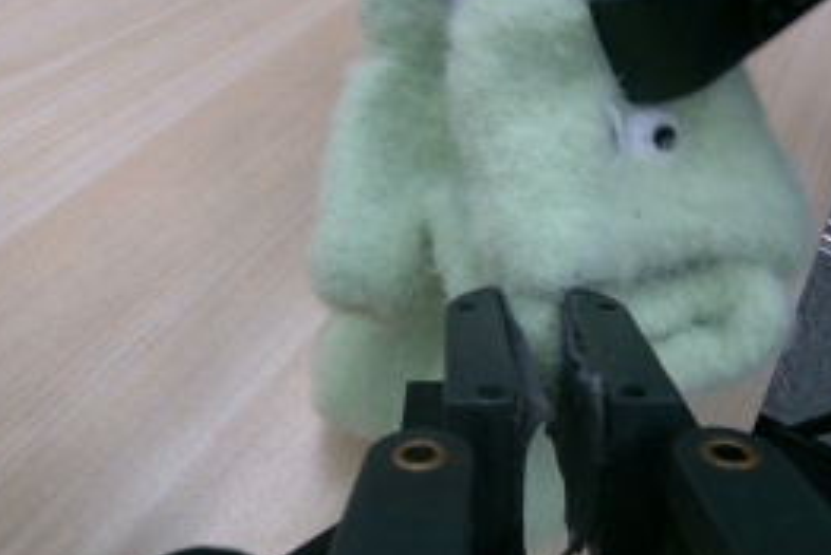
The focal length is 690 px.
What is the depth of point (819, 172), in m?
0.247
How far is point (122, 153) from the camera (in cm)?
20.2
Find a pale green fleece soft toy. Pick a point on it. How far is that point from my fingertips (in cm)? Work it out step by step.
Where the fingertips would meet: pixel (534, 340), depth ≈ 11.4 cm
Pale green fleece soft toy: pixel (518, 185), depth ≈ 10.9 cm
Forward = object depth − fingertip depth = 10.9 − 11.4 = -0.5 cm
Right of the fingertips ≈ -0.3 cm
Down from the fingertips ≈ -2.5 cm
Total distance = √(forward² + right² + down²) = √((-0.5)² + (-0.3)² + (-2.5)²) = 2.6 cm
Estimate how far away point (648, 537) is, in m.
0.075
